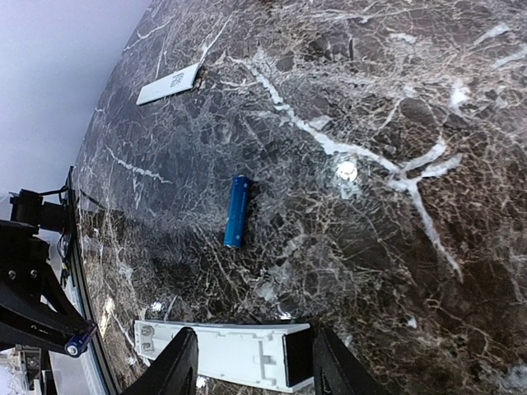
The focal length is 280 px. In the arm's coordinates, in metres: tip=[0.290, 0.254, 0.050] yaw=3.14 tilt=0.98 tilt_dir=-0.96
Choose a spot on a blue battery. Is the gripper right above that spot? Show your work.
Blue battery: at (240, 181)
Spot straight below the gripper: (290, 332)
Error right in the image ≈ -0.041 m
Error up in the image ≈ 0.081 m
Image right, in the arm's axes = (cos(yaw), sin(yaw)) = (cos(3.14), sin(3.14)) = (-1.000, 0.002)
Image up, in the arm's axes = (-sin(yaw), cos(yaw)) = (-0.002, -1.000)
Move = error right · image right + error up · image up = -0.041 · (-1.000, 0.002) + 0.081 · (-0.002, -1.000) = (0.041, -0.081) m
Target = tip + move = (0.290, 0.254) + (0.041, -0.081) = (0.331, 0.173) m
Distance to move = √(0.041² + (-0.081)²) = 0.091 m
Lined up (within 0.02 m)? 0.091 ≥ 0.02, so no
